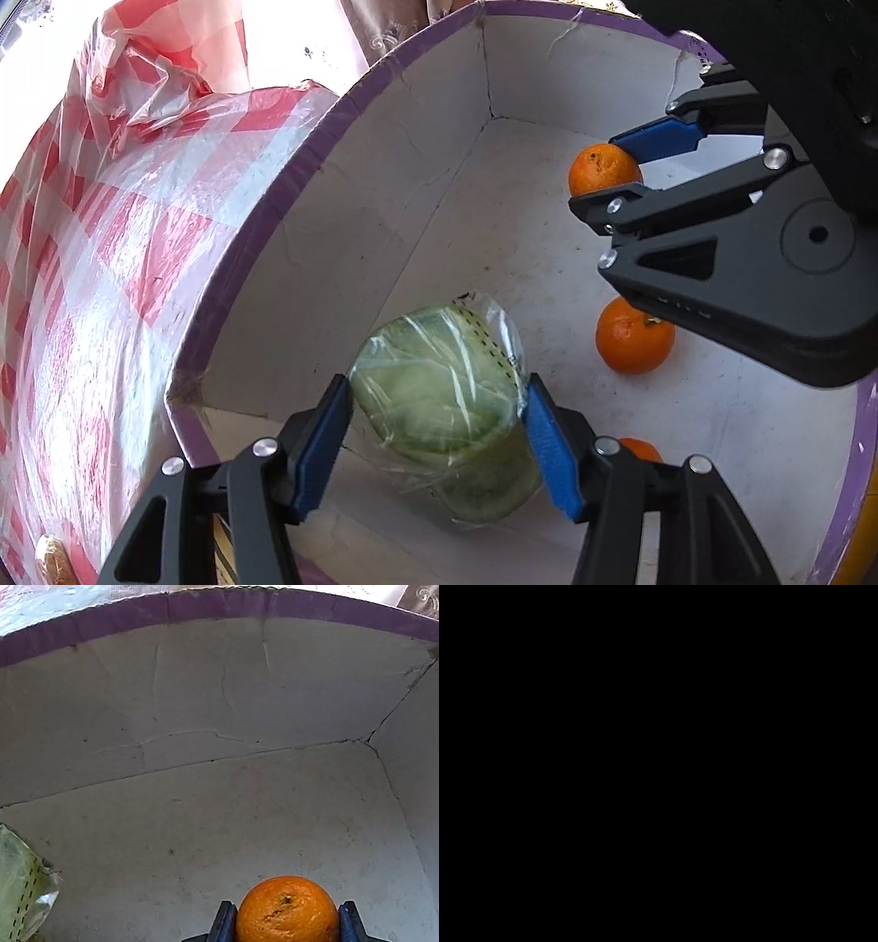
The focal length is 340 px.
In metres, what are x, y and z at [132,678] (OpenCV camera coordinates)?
(-0.039, -0.038, 0.146)

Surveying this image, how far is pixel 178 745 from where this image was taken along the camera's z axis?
195 millimetres

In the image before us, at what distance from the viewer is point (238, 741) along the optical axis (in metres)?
0.206

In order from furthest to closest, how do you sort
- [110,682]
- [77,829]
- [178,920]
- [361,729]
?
1. [361,729]
2. [77,829]
3. [178,920]
4. [110,682]

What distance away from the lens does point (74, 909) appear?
16.5 centimetres

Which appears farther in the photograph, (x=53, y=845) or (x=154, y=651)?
(x=53, y=845)

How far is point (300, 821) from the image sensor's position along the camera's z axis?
0.199 meters

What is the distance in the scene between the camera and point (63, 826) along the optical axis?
189 mm

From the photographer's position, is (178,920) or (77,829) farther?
(77,829)

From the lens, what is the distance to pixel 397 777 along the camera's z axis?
209mm

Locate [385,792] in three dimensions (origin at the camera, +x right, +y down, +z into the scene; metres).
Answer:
(0.111, 0.017, 0.212)

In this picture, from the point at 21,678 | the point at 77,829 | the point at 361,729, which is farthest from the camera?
the point at 361,729

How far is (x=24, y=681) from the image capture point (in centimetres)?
12.4

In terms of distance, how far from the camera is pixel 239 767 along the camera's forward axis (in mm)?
215

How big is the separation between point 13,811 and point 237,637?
167mm

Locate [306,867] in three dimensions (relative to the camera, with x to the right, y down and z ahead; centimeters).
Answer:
(5.0, 5.9, 18.5)

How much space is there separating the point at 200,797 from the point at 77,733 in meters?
0.082

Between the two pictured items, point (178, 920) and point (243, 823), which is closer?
point (178, 920)

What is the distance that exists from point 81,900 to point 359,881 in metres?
0.162

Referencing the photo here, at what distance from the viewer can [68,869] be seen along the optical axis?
176 millimetres

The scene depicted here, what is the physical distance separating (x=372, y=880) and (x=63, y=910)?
0.183 metres

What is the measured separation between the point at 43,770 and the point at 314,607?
0.159m

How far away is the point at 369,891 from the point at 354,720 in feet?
0.356
